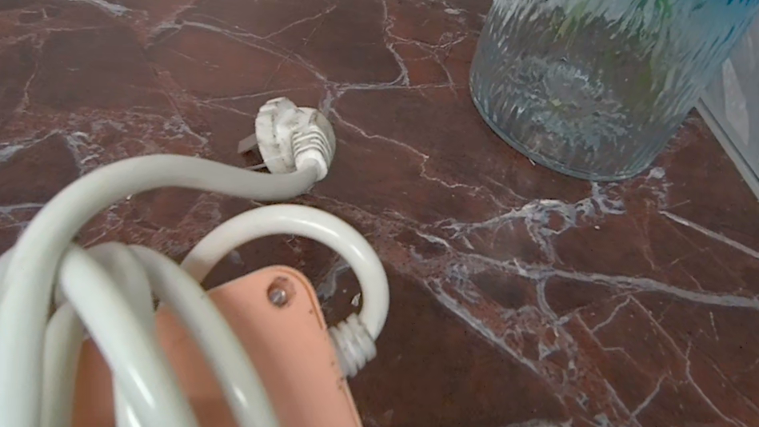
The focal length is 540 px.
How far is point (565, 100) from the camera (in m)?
0.283
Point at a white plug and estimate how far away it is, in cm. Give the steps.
Location: (289, 143)
Opposite edges: (255, 132), (335, 142)
Size in pixels = sqrt((335 - 255)^2 + (142 - 132)^2) = 81 px
Physical size: about 3.3 cm
Distance from the camera = focal length * physical size / size in pixels = 540 * 3.3 / 81 = 22.0 cm
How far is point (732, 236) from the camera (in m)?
0.298
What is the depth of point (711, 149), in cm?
35.7
